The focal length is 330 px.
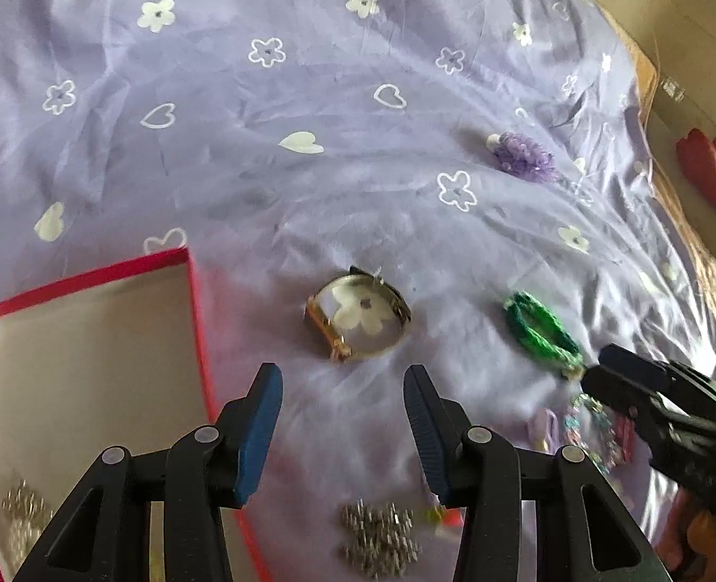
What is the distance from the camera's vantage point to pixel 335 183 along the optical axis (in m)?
0.245

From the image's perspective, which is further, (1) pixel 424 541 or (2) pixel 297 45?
(2) pixel 297 45

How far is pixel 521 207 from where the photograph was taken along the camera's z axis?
28.9 cm

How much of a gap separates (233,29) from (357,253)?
297mm

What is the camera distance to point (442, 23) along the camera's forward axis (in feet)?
1.023

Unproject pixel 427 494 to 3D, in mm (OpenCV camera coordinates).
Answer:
(40, 112, 154)

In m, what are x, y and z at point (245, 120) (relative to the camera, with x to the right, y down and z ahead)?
(-0.100, -0.154, 0.256)

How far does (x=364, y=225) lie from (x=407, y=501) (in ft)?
0.598

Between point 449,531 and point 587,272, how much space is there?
25.1 cm

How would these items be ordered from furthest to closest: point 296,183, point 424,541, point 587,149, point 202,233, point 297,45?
point 587,149 > point 297,45 > point 296,183 > point 202,233 > point 424,541

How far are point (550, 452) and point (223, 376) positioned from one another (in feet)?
0.671

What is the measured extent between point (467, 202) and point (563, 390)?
0.176 m

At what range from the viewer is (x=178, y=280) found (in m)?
0.187

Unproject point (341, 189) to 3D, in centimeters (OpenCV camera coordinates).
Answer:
(-1.2, -7.8, 24.4)

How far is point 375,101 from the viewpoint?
1.027 feet

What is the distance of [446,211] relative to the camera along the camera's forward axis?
25.9 centimetres

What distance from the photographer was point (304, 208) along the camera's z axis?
0.230 m

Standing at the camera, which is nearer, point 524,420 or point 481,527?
point 481,527

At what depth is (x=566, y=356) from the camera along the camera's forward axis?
204 millimetres

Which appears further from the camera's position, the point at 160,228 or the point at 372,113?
the point at 372,113

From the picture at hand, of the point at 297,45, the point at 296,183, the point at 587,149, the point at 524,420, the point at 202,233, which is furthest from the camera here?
the point at 587,149

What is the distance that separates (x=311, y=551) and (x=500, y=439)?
0.412 feet

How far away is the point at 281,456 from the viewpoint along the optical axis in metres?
0.154
